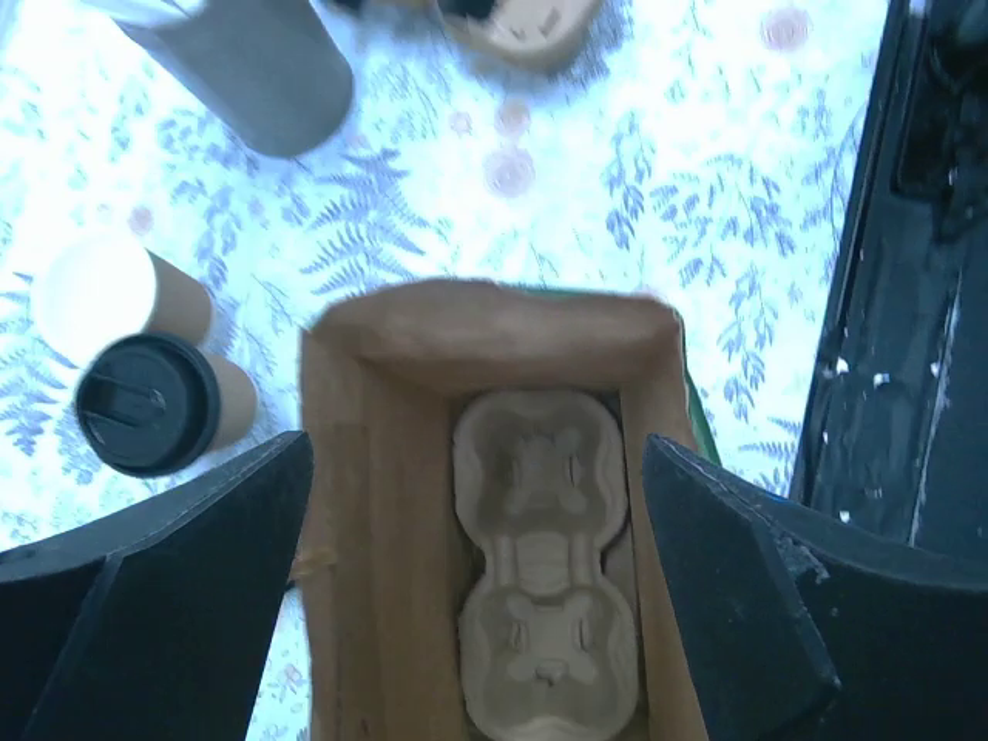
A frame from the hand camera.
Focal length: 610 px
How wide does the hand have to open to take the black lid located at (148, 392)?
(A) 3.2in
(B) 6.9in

(A)

